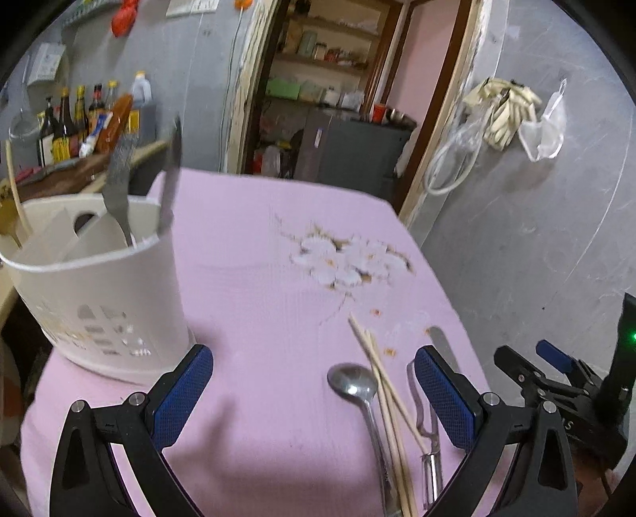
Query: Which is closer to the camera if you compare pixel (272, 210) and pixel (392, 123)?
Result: pixel (272, 210)
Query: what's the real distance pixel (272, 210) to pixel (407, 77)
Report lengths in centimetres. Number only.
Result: 158.0
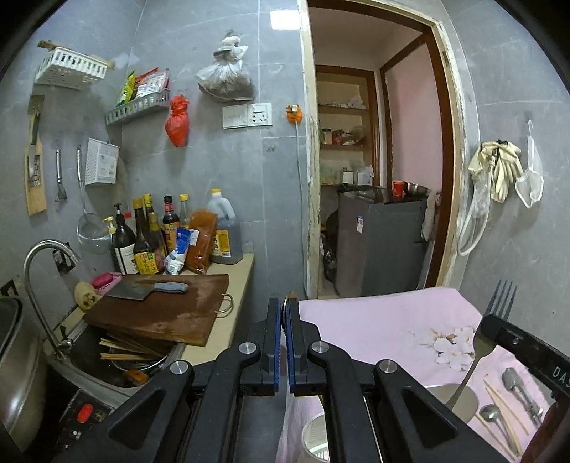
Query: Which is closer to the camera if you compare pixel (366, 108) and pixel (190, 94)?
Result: pixel (190, 94)
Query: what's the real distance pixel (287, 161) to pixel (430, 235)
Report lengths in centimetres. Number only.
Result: 102.4
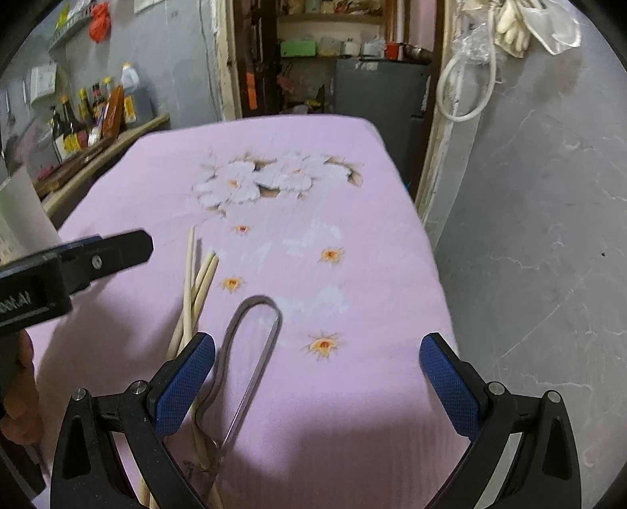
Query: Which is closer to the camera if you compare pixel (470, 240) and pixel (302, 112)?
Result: pixel (470, 240)
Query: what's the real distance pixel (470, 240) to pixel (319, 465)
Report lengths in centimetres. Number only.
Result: 87.0
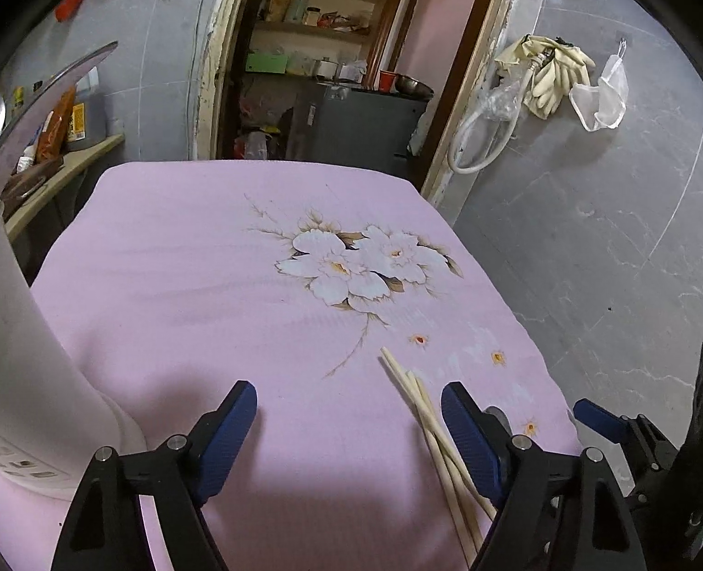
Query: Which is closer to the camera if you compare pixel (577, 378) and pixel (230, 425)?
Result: pixel (230, 425)
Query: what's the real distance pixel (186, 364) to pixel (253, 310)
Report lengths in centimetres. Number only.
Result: 5.9
